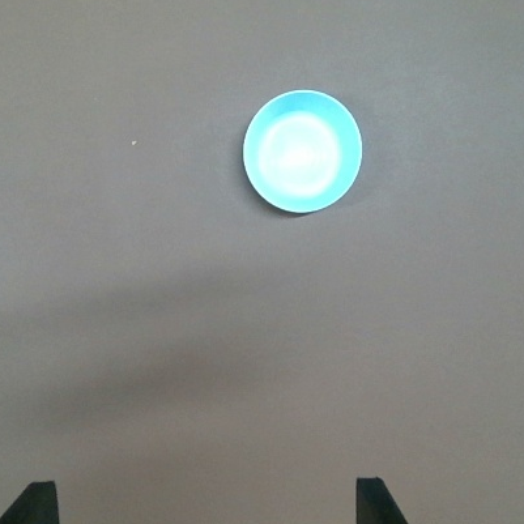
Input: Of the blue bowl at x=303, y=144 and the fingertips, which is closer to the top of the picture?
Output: the blue bowl at x=303, y=144
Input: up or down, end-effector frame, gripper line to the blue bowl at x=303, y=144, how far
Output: 18.5 cm up
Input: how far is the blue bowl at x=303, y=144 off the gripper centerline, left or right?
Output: 8.2 cm right
